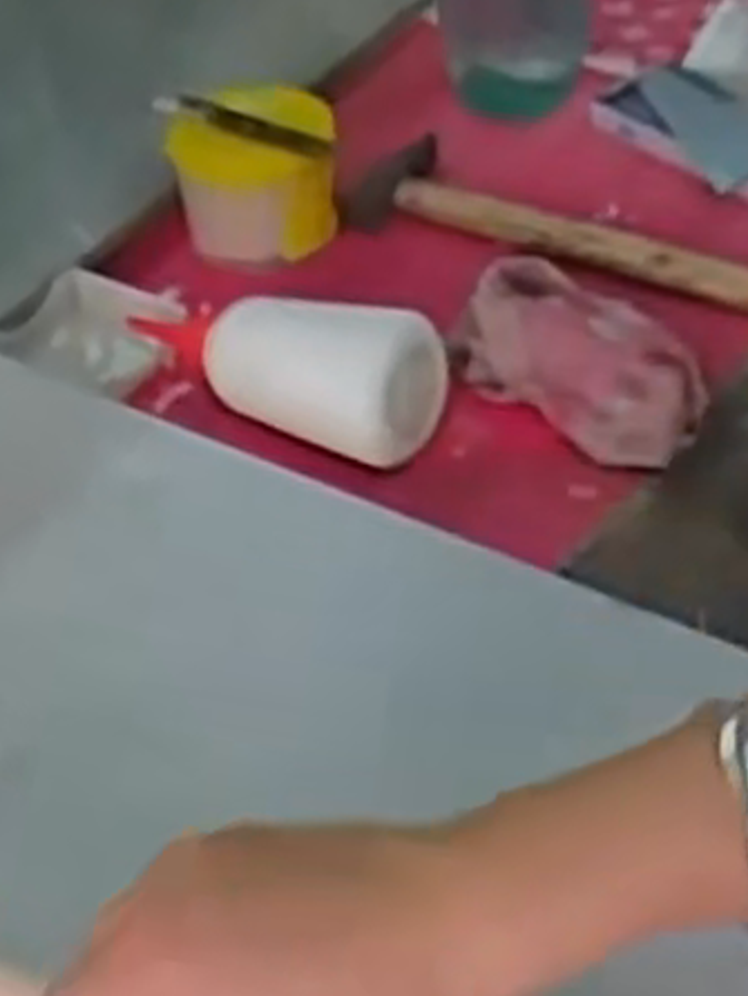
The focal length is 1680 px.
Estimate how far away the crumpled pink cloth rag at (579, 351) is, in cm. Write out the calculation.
Edges: (469, 295), (693, 433)
True size ≈ 11.6 cm
Size in pixels = √((693 - 469)² + (433 - 295)²) = 263 px
Distance from the camera = focal length × true size / size in pixels = 1680 × 11.6 / 263 = 74.1 cm
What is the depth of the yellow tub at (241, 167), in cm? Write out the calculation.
Edges: (249, 86), (249, 267)
True size ≈ 9.0 cm
Size in pixels = 267 - 86 = 181 px
Distance from the camera = focal length × true size / size in pixels = 1680 × 9.0 / 181 = 83.5 cm
